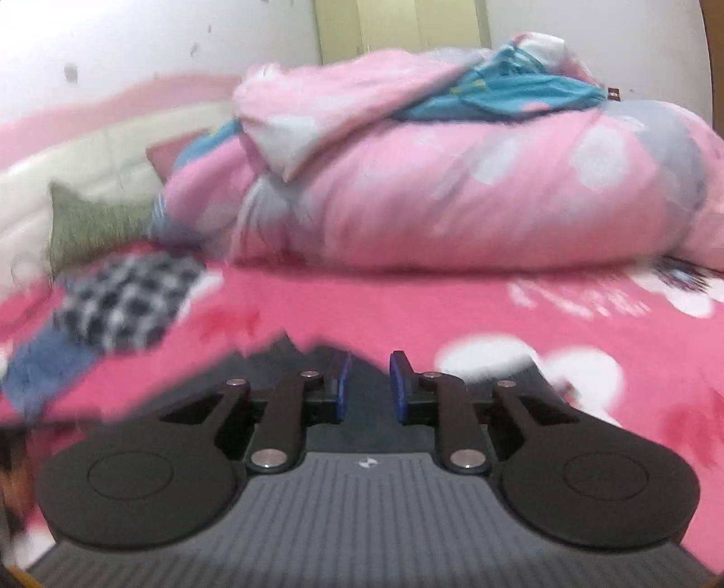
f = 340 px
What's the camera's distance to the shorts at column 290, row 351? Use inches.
about 13.9 in

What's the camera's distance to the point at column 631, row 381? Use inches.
about 10.4 in

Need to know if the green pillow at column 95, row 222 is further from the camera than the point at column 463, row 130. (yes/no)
yes

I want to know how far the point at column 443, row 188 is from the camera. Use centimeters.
about 41.3 cm

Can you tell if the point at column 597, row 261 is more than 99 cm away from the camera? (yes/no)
no

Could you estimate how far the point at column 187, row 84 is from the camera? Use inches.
about 43.8 in

